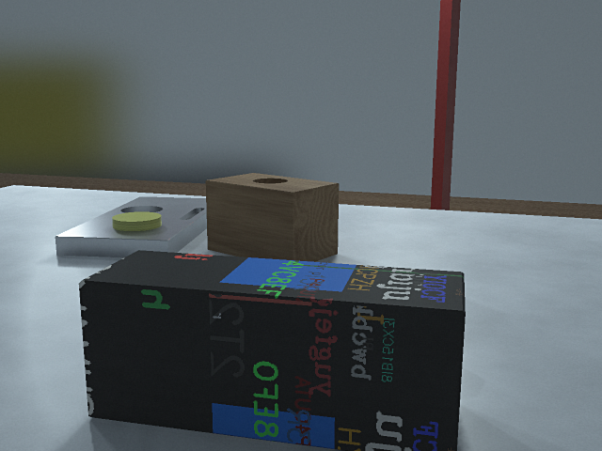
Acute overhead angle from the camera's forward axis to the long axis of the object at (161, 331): 77 degrees
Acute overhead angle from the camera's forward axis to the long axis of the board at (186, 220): 8 degrees
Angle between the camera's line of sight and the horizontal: 13 degrees
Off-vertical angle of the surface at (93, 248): 0 degrees
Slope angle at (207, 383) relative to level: 90 degrees
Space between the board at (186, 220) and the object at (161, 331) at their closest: 16.0 cm
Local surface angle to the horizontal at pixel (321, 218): 90 degrees
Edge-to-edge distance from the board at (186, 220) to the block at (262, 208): 1.8 cm
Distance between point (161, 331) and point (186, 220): 26.8 cm
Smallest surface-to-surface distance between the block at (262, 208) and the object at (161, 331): 14.7 cm
